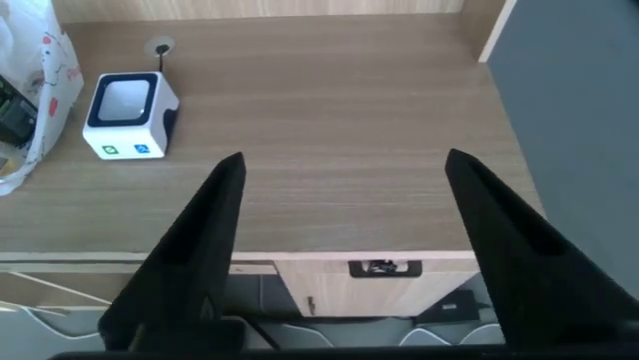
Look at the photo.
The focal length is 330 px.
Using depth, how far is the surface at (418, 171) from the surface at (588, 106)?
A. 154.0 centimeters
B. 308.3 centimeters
A
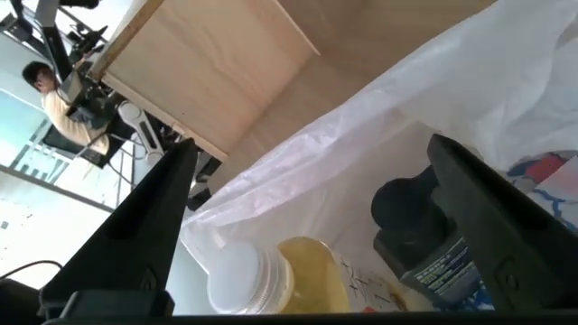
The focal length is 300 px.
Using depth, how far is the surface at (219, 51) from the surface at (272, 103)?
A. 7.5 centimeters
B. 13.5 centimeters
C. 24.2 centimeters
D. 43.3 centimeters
B
